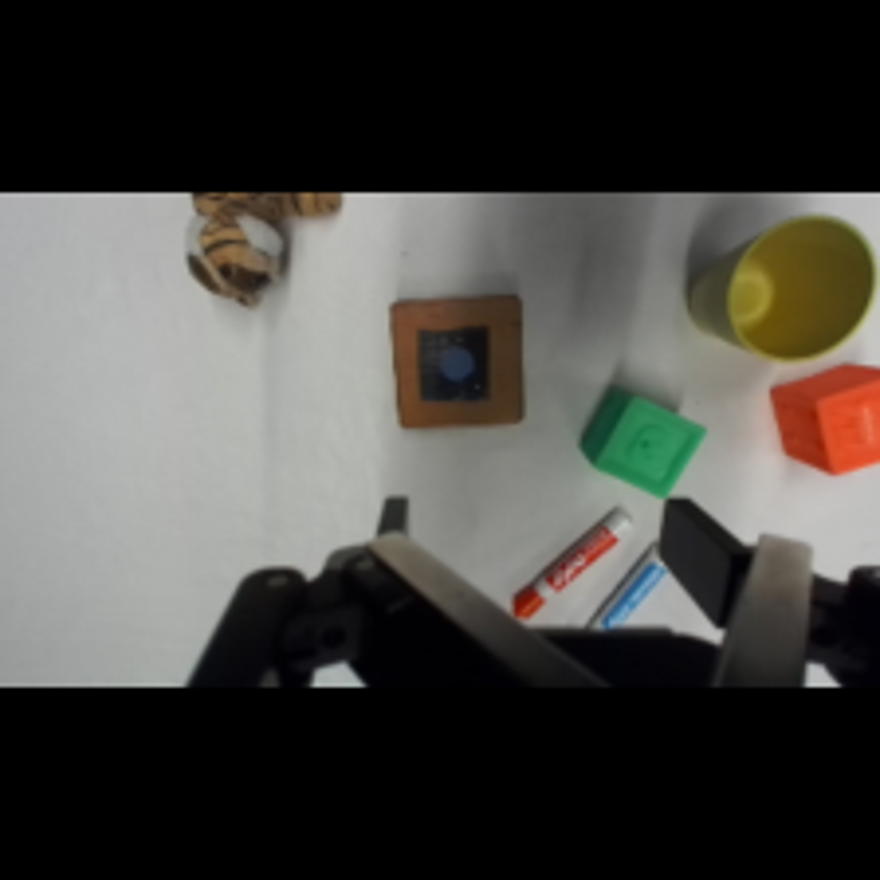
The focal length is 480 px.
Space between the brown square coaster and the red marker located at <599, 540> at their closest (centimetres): 11.2
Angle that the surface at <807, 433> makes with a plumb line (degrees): 2
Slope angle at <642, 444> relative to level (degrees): 2
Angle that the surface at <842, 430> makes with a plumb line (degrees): 88
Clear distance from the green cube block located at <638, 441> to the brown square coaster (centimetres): 4.9
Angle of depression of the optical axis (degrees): 77
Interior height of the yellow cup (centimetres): 7.5
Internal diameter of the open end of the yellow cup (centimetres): 7.7
